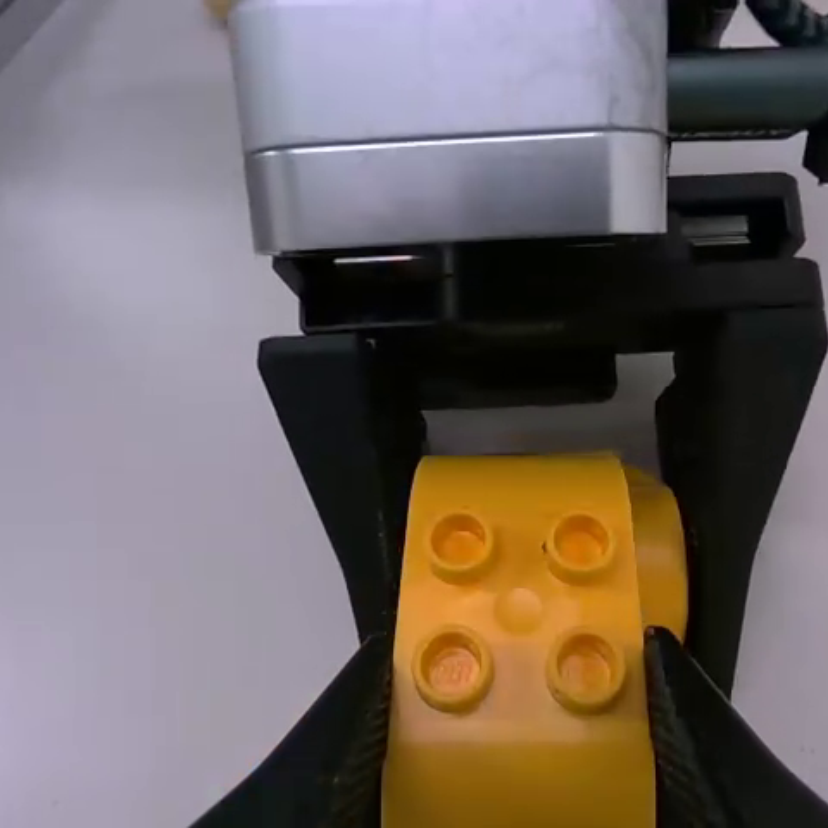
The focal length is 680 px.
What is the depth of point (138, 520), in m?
0.180
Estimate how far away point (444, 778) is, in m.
0.078
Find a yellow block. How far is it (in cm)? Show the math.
Position in the image: (528, 599)
Opposite edges: (397, 633), (643, 653)
Size in the image = √((643 − 397)² + (653 − 633)²) = 247 px
Physical size ≈ 3.1 cm
Depth = focal length × physical size / size in the image = 680 × 3.1 / 247 = 8.5 cm
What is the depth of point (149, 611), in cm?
16.5
